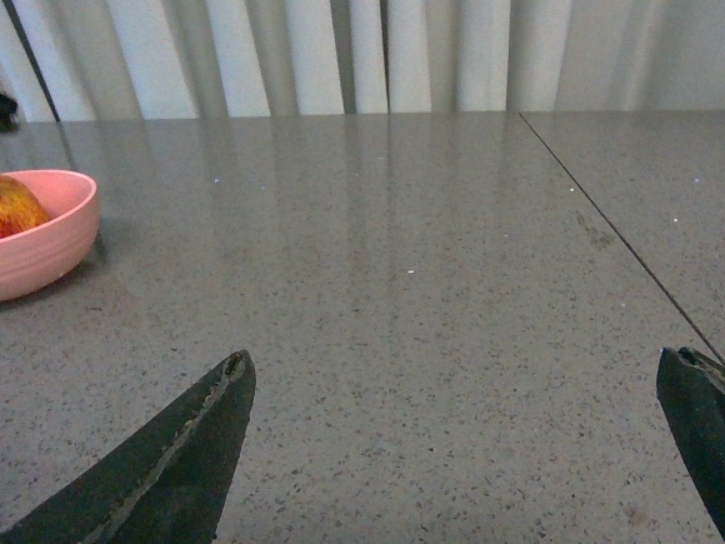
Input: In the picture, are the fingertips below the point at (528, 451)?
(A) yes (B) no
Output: B
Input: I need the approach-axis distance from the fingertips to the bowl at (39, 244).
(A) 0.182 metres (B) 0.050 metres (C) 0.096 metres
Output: A
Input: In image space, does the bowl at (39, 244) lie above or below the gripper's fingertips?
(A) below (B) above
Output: B
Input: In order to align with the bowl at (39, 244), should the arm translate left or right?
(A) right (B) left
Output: B
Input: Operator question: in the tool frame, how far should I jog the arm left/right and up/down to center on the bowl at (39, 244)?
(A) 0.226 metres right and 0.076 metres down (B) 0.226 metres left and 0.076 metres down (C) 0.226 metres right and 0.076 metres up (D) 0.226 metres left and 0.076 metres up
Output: B
